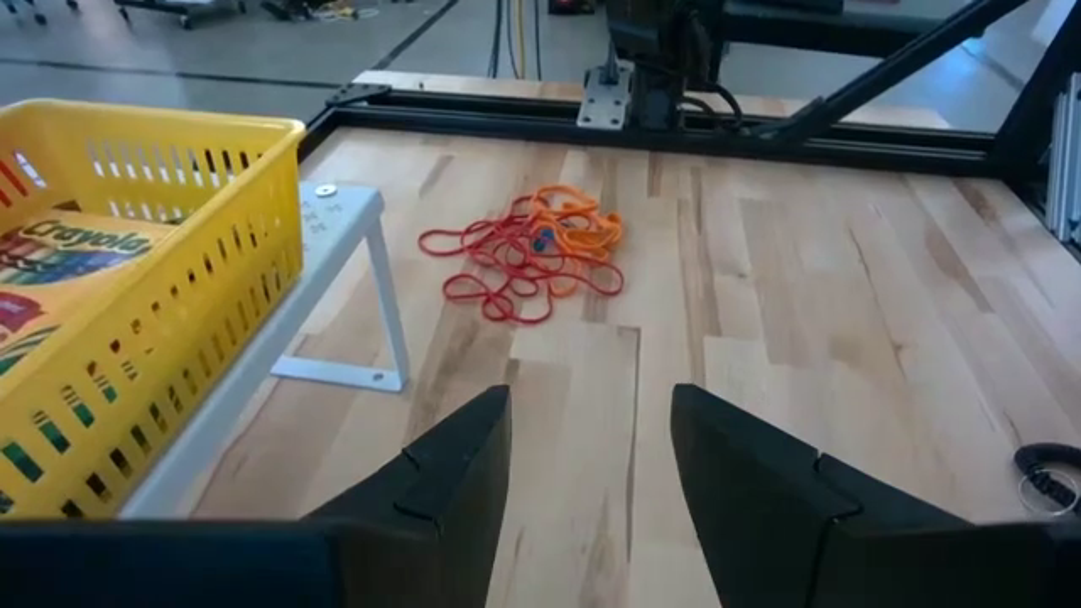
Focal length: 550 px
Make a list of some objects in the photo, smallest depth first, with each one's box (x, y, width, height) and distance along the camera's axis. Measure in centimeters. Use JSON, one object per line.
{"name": "yellow plastic basket", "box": [0, 100, 304, 418], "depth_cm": 12.3}
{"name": "crayon box", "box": [0, 209, 174, 166], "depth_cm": 16.2}
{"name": "black coiled cable", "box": [1013, 442, 68, 75], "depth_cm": 30.8}
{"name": "red cord", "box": [417, 186, 208, 138], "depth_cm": 45.4}

